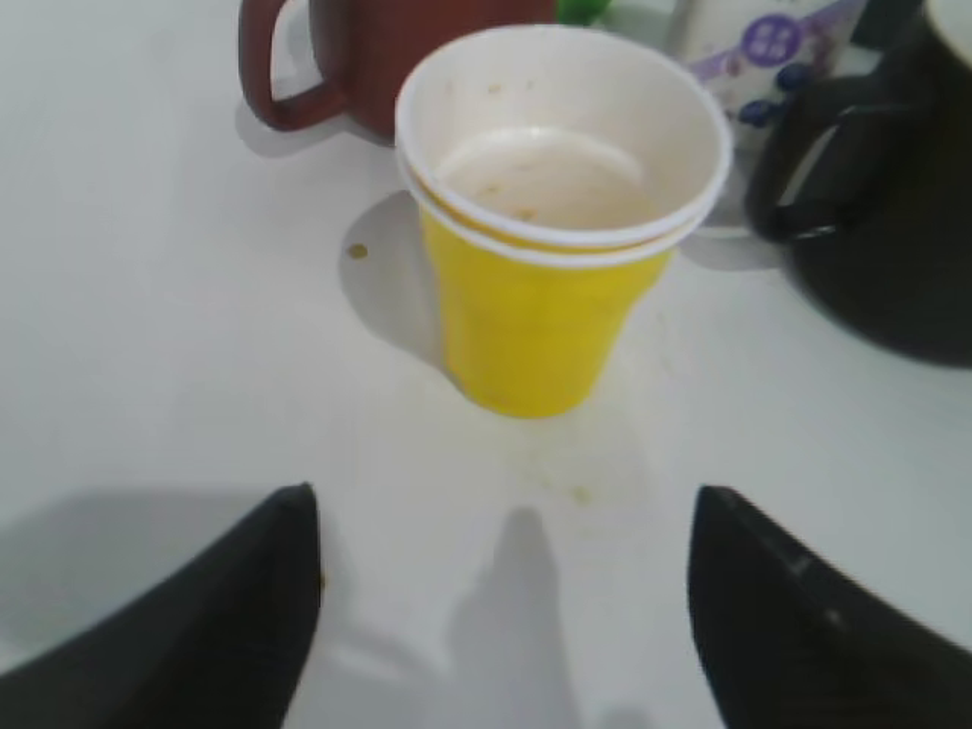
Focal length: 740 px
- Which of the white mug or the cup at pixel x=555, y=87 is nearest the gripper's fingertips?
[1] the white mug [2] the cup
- [2]
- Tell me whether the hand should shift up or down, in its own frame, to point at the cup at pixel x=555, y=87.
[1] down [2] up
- [2]
